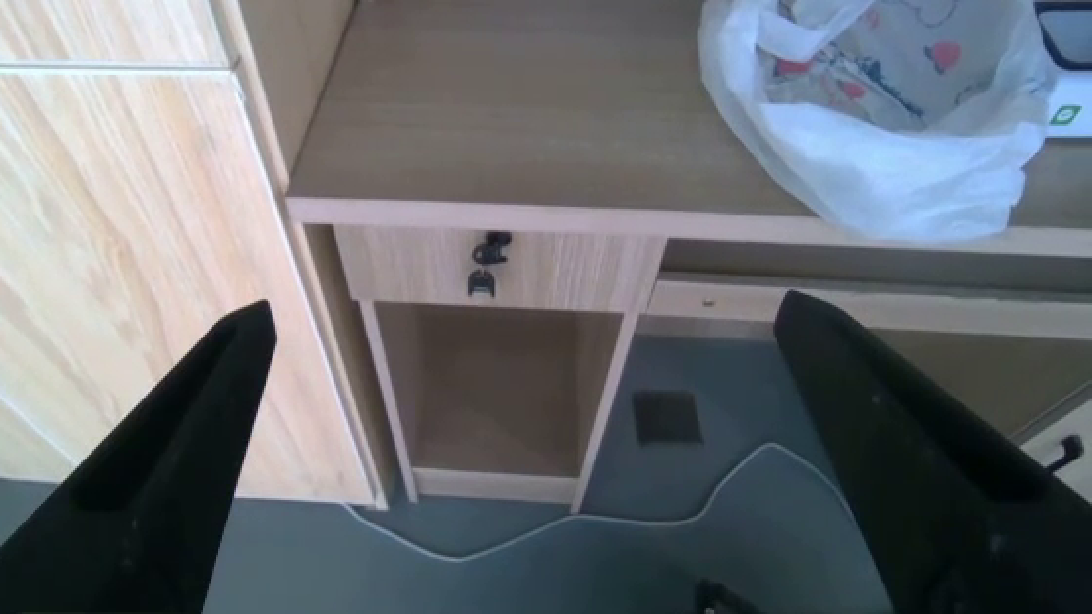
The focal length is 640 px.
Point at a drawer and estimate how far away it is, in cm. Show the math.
Pixel: (569, 272)
Edges: (345, 263), (654, 275)
Apparent span = sqrt((654 - 345)**2 + (275 - 263)**2) = 309 px
Physical span ~ 29.2 cm
Distance = focal length * physical span / apparent span = 640 * 29.2 / 309 = 60.5 cm
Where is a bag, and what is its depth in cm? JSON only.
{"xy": [880, 79], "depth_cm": 61.3}
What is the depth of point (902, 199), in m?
0.470
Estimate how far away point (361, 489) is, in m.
0.983
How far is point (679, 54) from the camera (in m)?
0.656
